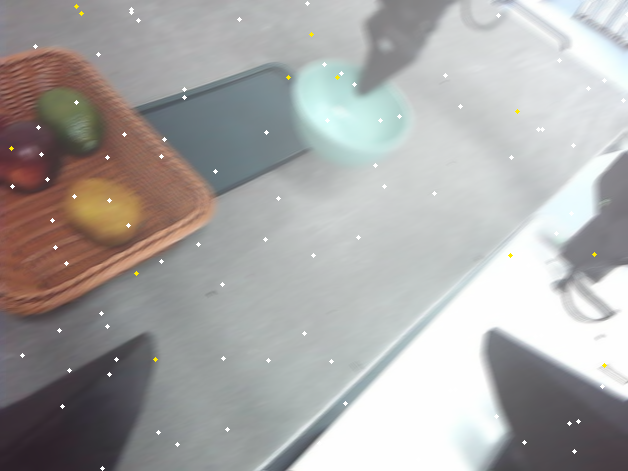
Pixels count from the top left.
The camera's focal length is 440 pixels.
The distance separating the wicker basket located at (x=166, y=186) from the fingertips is 373 mm.
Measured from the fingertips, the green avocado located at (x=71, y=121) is 436 mm away.
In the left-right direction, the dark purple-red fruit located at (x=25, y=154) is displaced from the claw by 273 mm to the left.
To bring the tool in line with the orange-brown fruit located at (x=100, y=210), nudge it left.
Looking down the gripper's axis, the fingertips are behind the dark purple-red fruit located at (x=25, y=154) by 305 mm.
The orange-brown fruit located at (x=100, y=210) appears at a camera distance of 401 mm.
